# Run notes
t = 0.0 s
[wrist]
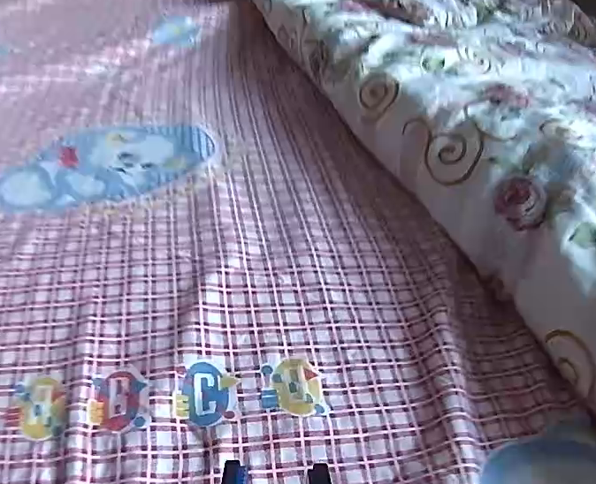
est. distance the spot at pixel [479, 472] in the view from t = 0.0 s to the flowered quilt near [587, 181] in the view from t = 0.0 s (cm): 21.5
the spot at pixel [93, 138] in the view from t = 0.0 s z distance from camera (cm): 46.1
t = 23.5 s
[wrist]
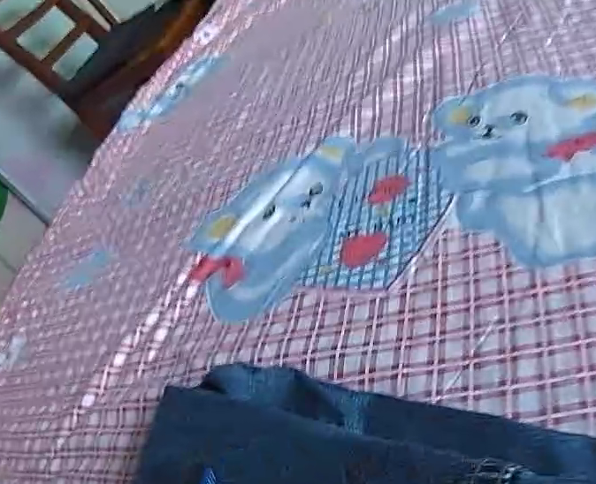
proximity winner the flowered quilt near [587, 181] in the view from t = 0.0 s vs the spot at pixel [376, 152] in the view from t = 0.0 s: flowered quilt near [587, 181] in the view from t = 0.0 s
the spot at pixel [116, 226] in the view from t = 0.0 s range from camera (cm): 37.0
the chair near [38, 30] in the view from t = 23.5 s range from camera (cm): 147.2
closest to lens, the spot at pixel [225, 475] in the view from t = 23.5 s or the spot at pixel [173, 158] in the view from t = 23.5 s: spot at pixel [225, 475] in the view from t = 23.5 s
